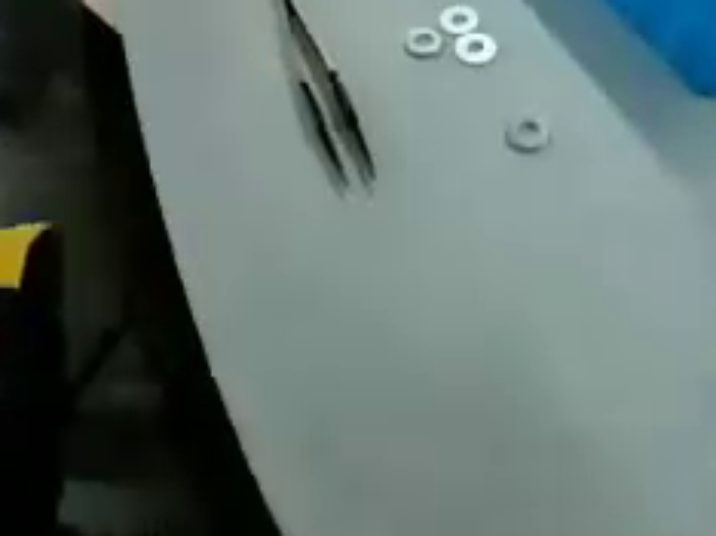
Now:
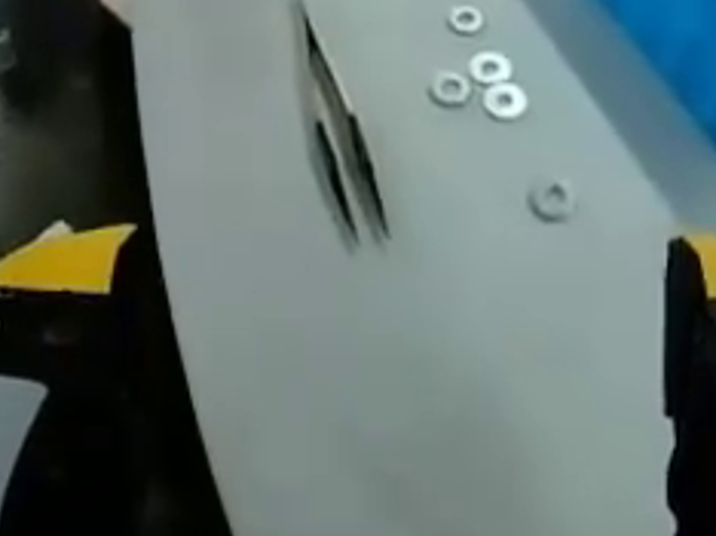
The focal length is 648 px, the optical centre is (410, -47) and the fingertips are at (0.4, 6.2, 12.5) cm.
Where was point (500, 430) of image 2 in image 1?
[501, 359]
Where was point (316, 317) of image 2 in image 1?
[314, 265]
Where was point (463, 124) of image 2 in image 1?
[438, 72]
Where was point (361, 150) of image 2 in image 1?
[344, 104]
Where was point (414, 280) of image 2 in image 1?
[405, 220]
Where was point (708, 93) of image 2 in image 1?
[668, 28]
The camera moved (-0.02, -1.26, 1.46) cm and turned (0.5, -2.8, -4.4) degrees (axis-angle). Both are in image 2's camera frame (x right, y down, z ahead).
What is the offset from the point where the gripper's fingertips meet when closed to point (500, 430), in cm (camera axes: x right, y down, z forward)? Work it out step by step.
Match in image 1: (501, 359)
Lens distortion: too large to triangulate
Estimated depth ≈ 13.6 cm
Right of the camera ≈ 2.4 cm
Down from the camera ≈ 12.6 cm
From the fingertips = (right, down, depth) - fingertips = (2.4, 12.6, 13.6) - (0.4, 6.2, 12.5) = (2.0, 6.4, 1.1) cm
Is that point where the fingertips would close? no
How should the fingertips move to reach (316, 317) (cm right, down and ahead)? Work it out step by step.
Match in image 1: (314, 265)
Lens distortion: too large to triangulate
Estimated depth ≈ 16.5 cm
Right of the camera ≈ -2.7 cm
Down from the camera ≈ 10.5 cm
From the fingertips = (right, down, depth) - fingertips = (-2.7, 10.5, 16.5) - (0.4, 6.2, 12.5) = (-3.1, 4.3, 4.0) cm
Is that point where the fingertips would close? no
